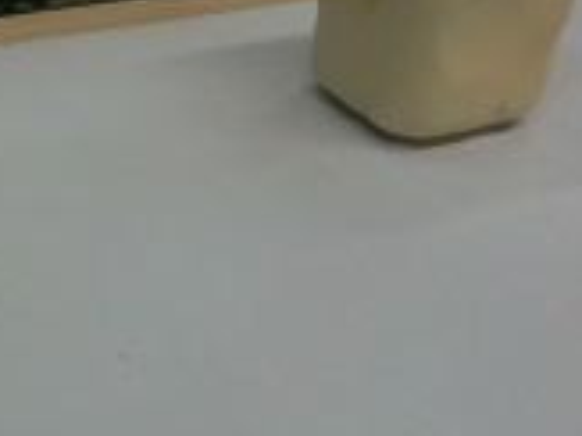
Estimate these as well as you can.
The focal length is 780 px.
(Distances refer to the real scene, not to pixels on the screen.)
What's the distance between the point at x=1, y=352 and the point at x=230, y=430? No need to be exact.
Around 70 millimeters, point to point.

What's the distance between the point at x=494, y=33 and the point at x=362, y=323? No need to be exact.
Around 137 millimeters, point to point.

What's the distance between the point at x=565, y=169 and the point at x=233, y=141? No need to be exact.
Around 133 millimeters, point to point.

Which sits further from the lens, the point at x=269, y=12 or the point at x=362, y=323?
The point at x=269, y=12 lies farther out.

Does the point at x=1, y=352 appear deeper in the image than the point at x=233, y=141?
no

